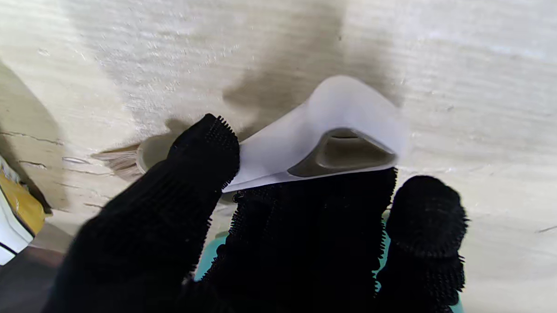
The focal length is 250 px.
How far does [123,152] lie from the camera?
0.153 m

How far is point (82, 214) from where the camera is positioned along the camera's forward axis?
26.6cm

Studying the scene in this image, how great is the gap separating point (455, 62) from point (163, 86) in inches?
4.23

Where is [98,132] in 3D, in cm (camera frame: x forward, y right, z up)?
(13.9, -10.1, 1.3)

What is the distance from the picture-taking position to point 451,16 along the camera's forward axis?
2.88 inches

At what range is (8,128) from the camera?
0.146 metres

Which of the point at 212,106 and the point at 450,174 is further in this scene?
the point at 450,174

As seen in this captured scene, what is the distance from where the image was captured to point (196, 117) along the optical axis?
11.9 cm

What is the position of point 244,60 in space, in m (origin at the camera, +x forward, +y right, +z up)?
(0.092, -0.012, 0.034)

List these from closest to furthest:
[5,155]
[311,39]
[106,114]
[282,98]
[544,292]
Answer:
[311,39], [282,98], [106,114], [5,155], [544,292]

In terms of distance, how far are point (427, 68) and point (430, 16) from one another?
1.8cm

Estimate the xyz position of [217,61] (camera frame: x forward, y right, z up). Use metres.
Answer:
(0.093, -0.023, 0.035)

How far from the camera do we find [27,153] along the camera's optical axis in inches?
6.64

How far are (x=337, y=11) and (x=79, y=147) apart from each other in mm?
166

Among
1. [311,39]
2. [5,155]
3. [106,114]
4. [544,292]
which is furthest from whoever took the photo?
[544,292]

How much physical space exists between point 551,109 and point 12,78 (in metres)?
0.223

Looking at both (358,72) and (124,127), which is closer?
(358,72)

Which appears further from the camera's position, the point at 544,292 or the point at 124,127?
the point at 544,292

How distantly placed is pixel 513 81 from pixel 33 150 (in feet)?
0.843

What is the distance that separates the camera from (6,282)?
1.458ft

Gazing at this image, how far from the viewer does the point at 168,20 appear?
82mm

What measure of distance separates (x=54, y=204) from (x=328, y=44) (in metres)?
0.313

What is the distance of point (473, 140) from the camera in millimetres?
112
